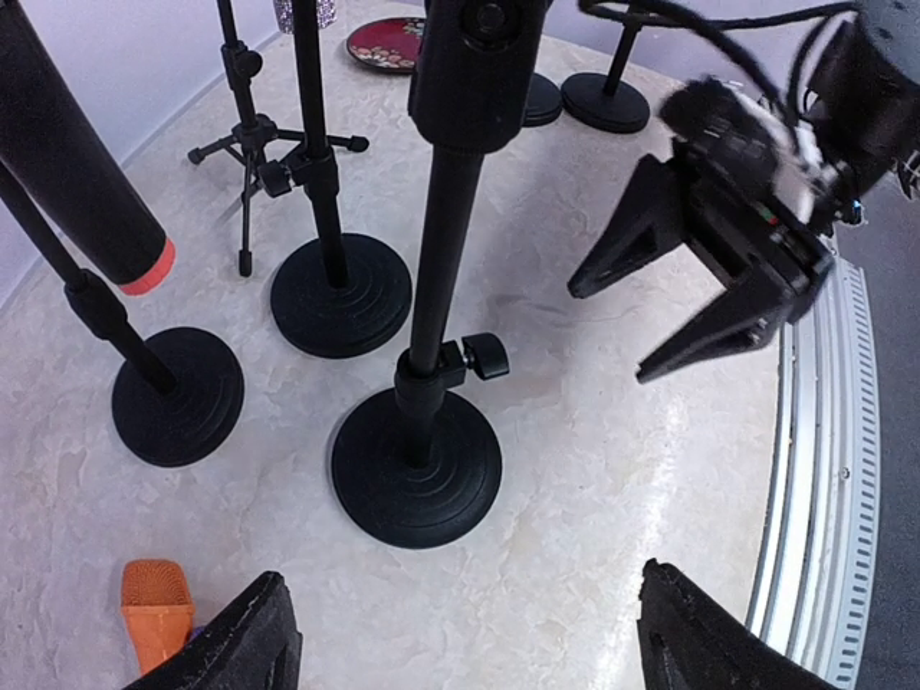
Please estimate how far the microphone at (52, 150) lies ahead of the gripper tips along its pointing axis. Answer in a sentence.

Moving straight along its axis, the tool tip reaches the level of the microphone at (52, 150) after 3.1 inches.

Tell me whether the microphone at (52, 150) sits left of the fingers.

Yes

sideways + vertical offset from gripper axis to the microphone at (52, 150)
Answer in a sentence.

To line the gripper up with the microphone at (52, 150) in its own frame, it should move 5.5 inches left and 3.6 inches up.

